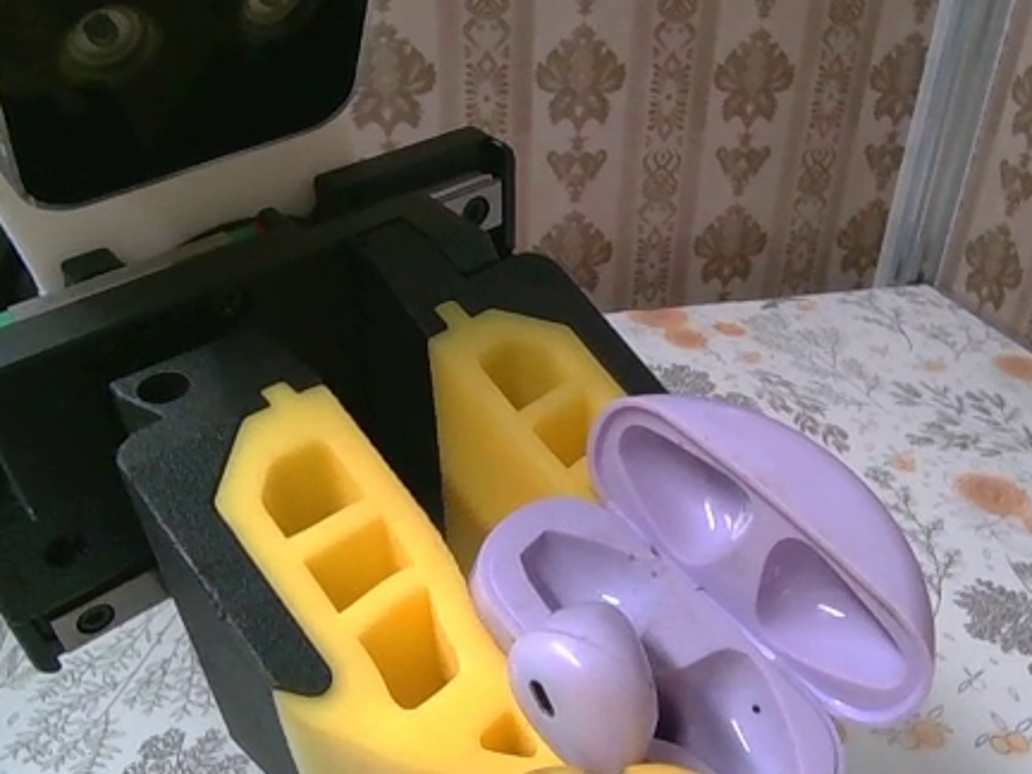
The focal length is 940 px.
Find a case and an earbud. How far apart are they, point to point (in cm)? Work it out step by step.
Case: pixel (768, 584), depth ≈ 10.1 cm
Earbud: pixel (581, 679), depth ≈ 8.7 cm
Gap across the image ≈ 2.1 cm
Depth gap = 10.1 − 8.7 = 1.4 cm
Straight-line distance = √(gap across the image² + depth gap²) = √(2.1² + 1.4²) = 2.5 cm
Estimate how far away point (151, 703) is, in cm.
37.4
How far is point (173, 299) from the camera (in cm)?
12.5
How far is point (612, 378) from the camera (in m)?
0.129
